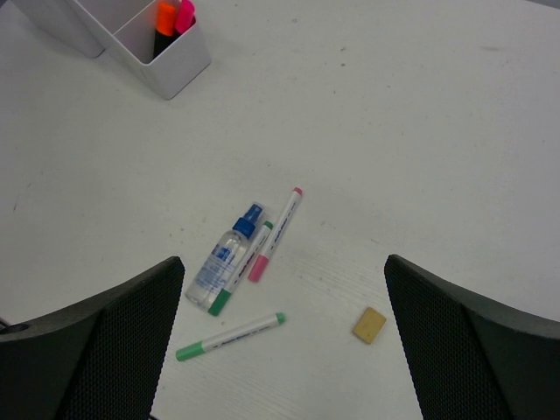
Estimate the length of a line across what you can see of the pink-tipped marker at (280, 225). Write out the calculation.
Real size: about 12.1 cm
Edge pixels: (252, 280), (300, 188)
Apparent size = sqrt((300 - 252)^2 + (280 - 188)^2) = 104 px
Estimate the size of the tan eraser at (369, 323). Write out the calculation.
Real size: about 3.2 cm
Edge pixels: (360, 338), (377, 312)
Apparent size = sqrt((377 - 360)^2 + (338 - 312)^2) = 31 px
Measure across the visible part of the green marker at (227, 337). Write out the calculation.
Real size: about 12.3 cm
Edge pixels: (176, 357), (284, 316)
Apparent size = sqrt((284 - 176)^2 + (357 - 316)^2) = 116 px
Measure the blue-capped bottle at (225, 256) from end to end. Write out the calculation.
Real size: about 12.8 cm
Edge pixels: (195, 303), (259, 205)
Apparent size = sqrt((259 - 195)^2 + (303 - 205)^2) = 117 px
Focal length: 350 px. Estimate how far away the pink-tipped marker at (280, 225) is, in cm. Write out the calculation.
Depth = focal length * real size / apparent size = 350 * 12.1 / 104 = 40.7 cm
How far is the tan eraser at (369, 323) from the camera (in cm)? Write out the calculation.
Depth = focal length * real size / apparent size = 350 * 3.2 / 31 = 36.1 cm
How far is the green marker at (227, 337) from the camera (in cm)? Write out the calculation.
Depth = focal length * real size / apparent size = 350 * 12.3 / 116 = 37.1 cm
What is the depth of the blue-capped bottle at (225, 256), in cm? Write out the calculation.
Depth = focal length * real size / apparent size = 350 * 12.8 / 117 = 38.3 cm
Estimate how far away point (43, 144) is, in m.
0.472
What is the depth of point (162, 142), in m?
0.459
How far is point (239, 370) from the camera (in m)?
0.363
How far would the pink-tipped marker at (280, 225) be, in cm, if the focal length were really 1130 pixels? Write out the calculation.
Depth = focal length * real size / apparent size = 1130 * 12.1 / 104 = 131.5 cm
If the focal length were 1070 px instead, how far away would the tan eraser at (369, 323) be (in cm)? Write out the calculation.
Depth = focal length * real size / apparent size = 1070 * 3.2 / 31 = 110.5 cm
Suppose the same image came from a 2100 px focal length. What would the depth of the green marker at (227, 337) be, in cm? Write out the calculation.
Depth = focal length * real size / apparent size = 2100 * 12.3 / 116 = 222.7 cm
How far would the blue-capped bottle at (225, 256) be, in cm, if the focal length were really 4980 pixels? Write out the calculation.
Depth = focal length * real size / apparent size = 4980 * 12.8 / 117 = 544.8 cm
